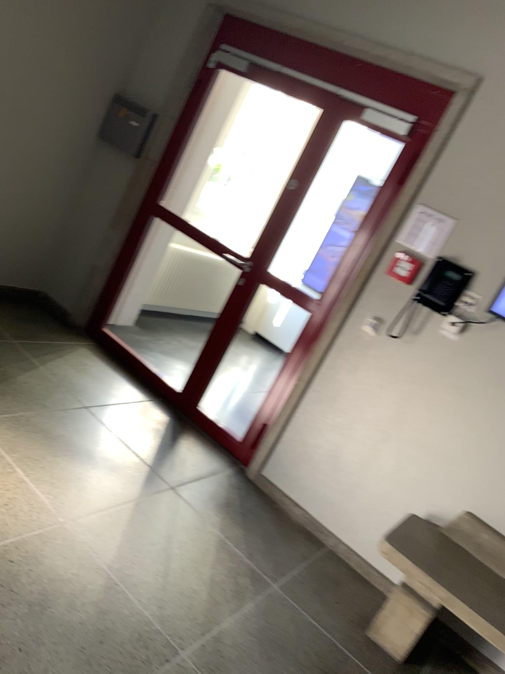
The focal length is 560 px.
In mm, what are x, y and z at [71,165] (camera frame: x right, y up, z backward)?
(-1284, 1188, -3953)

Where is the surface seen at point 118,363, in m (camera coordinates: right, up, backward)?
(-0.93, -0.19, -3.87)

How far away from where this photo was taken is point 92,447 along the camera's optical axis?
2814 millimetres

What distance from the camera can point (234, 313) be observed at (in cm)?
354

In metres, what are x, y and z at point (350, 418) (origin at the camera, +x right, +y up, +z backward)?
(0.52, -0.45, -3.05)

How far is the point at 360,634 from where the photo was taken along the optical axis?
248cm

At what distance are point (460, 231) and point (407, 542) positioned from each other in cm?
150

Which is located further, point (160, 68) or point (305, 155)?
point (160, 68)

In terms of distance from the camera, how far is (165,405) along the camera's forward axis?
364cm

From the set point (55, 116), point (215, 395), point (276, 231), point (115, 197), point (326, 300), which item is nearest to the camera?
point (326, 300)

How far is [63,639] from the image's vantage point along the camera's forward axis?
1.77m

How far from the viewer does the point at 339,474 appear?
3066 millimetres

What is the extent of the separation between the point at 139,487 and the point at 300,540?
906 millimetres

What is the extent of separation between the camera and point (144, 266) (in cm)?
448

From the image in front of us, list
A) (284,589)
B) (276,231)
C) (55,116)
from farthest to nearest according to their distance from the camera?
(55,116) → (276,231) → (284,589)

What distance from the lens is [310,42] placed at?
10.8 feet

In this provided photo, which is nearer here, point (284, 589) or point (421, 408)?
point (284, 589)

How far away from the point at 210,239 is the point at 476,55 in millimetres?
1866

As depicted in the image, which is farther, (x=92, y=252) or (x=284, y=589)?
(x=92, y=252)

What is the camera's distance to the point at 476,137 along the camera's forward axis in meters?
2.77

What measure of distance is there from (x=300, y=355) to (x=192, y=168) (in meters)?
1.94

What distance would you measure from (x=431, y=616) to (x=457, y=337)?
1.30 metres

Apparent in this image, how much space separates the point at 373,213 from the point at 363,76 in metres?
0.78
